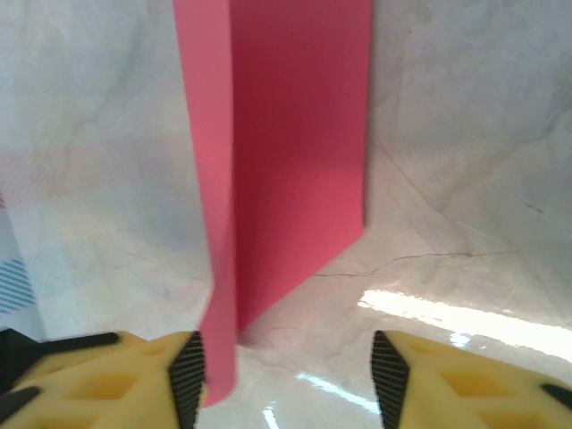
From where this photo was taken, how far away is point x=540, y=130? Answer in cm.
9.2 cm

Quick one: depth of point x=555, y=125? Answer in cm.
9.0 cm

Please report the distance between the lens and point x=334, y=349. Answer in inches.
6.4 in

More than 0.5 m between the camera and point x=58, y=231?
no

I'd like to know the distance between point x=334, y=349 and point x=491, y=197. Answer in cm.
9.7 cm

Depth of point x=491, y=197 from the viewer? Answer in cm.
10.4 cm

